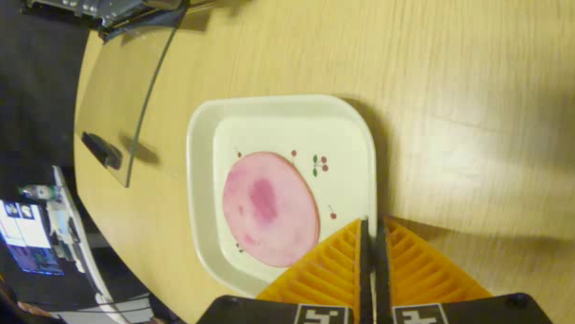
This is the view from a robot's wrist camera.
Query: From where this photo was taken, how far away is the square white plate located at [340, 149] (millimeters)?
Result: 163 millimeters.
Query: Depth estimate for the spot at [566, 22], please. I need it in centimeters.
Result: 7.8 centimeters.
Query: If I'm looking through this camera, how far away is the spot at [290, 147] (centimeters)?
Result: 18.7 centimeters.
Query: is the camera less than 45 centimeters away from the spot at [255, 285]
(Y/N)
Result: Y.
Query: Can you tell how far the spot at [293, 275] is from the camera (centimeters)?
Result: 10.9 centimeters.
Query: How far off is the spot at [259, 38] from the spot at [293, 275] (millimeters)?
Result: 176 millimeters.
